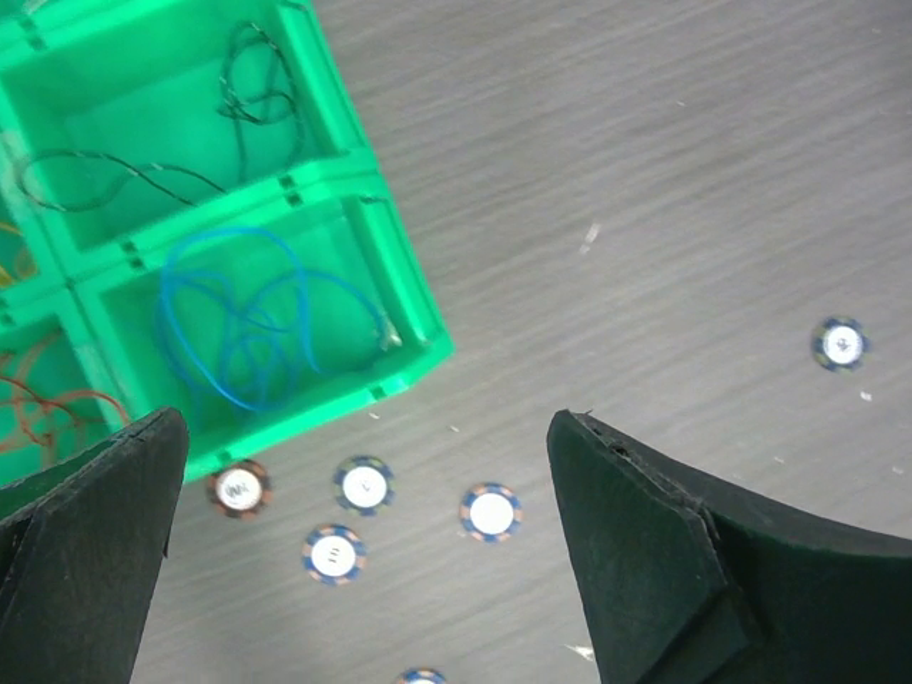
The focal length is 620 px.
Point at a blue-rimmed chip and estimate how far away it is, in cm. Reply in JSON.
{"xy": [364, 490], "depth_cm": 41.5}
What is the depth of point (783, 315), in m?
0.439
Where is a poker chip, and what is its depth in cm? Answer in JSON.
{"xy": [335, 552], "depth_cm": 41.6}
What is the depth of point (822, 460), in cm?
44.8
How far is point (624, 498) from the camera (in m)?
0.104
